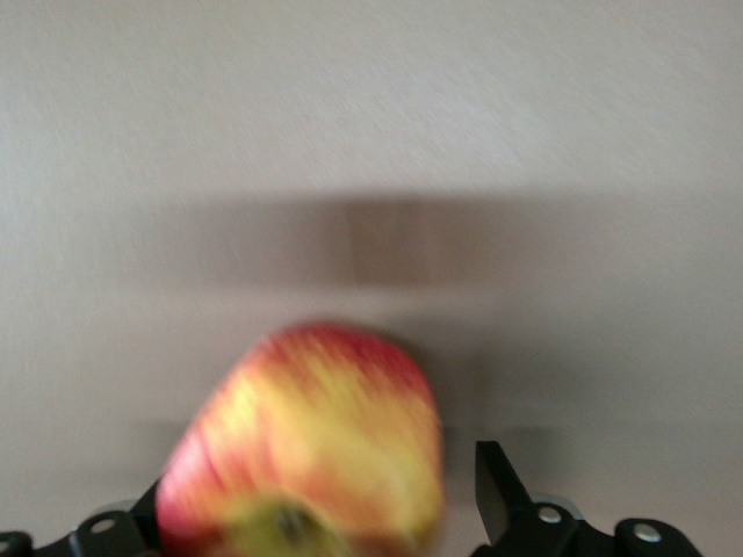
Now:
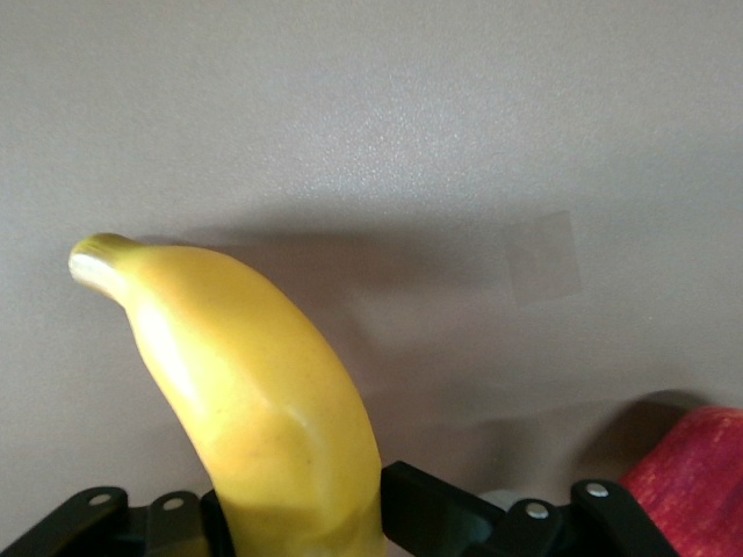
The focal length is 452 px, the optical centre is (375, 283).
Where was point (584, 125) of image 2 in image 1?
[443, 103]
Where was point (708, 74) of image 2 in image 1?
[590, 60]
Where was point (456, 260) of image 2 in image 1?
[294, 235]
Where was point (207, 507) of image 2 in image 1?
on the gripper
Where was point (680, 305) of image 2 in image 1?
[538, 319]
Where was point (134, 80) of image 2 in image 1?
out of view
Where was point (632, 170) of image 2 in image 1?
[494, 159]
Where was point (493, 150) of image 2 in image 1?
[341, 120]
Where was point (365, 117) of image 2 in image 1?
[207, 70]
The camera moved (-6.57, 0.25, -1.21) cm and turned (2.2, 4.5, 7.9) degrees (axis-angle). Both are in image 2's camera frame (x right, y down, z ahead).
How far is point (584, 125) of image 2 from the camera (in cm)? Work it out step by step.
Match in image 1: (443, 103)
Lens distortion: small
Without the rotation = (443, 103) rotated by (-2.2, -4.5, -7.9) degrees = (383, 119)
Parallax in x = 383 - 584 = -201 px
Pixels from centre = 383 - 375 = 8 px
Depth = (focal length * move right - pixels from centre * move ahead) / parallax = (452 * (-6.57) - 8 * (-1.21)) / (-201) = (-2969.64 - (-9.68)) / (-201) = -2959.96 / (-201) = 14.7 cm
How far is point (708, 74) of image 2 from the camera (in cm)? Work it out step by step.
Match in image 1: (590, 60)
Lens distortion: small
Without the rotation = (590, 60) rotated by (-2.2, -4.5, -7.9) degrees = (515, 64)
Parallax in x = 515 - 708 = -193 px
Pixels from centre = 515 - 375 = 140 px
Depth = (focal length * move right - pixels from centre * move ahead) / parallax = (452 * (-6.57) - 140 * (-1.21)) / (-193) = (-2969.64 - (-169.4)) / (-193) = -2800.24 / (-193) = 14.5 cm
